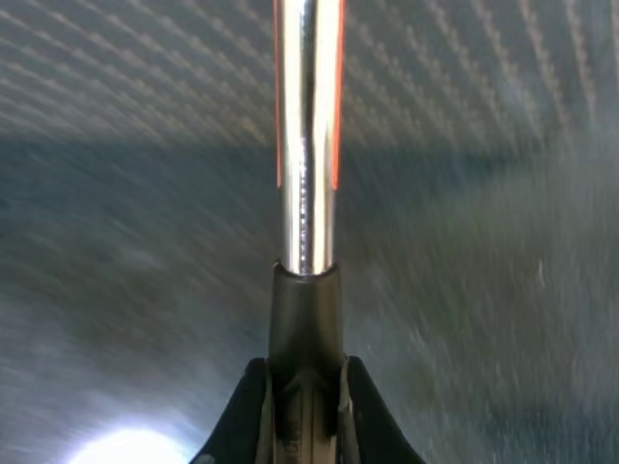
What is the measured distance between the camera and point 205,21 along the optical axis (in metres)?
0.227

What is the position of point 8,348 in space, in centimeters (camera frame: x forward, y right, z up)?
(25.5, -18.6, -7.2)

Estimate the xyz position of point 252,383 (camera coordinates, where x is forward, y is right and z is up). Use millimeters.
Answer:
(83, -11, -30)

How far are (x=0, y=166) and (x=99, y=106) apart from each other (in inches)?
3.10

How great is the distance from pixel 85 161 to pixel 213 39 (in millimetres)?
121

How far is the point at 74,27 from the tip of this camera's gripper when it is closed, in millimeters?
227

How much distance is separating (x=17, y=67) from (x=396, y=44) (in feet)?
0.744

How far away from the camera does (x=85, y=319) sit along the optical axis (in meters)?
0.264

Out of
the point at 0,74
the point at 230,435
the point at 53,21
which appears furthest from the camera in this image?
the point at 0,74

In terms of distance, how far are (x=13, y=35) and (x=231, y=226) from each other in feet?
0.527

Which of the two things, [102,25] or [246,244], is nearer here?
[102,25]

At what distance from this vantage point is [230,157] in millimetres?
294

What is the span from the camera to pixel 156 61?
25.2 cm

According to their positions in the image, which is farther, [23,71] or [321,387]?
[23,71]

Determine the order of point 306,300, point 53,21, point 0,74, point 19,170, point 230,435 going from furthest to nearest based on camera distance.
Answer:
point 19,170, point 0,74, point 53,21, point 306,300, point 230,435

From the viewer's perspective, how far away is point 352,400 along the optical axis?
0.077 meters

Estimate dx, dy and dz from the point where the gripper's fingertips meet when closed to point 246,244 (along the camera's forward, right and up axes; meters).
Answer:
(0.184, -0.041, 0.023)

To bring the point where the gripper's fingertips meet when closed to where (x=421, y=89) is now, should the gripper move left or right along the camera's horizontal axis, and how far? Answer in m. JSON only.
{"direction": "right", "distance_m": 0.071}

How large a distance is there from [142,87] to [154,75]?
0.012 meters

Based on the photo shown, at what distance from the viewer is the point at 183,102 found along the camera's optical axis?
0.280 metres

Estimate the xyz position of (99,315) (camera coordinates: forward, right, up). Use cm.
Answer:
(26.4, -13.3, -5.3)

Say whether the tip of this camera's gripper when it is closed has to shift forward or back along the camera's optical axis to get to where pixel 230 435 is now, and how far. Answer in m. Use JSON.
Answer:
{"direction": "back", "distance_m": 0.033}

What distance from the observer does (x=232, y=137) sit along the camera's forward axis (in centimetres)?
29.3

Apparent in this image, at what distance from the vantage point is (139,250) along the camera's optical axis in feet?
0.900

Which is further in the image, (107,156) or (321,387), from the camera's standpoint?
(107,156)

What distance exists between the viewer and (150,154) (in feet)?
0.943
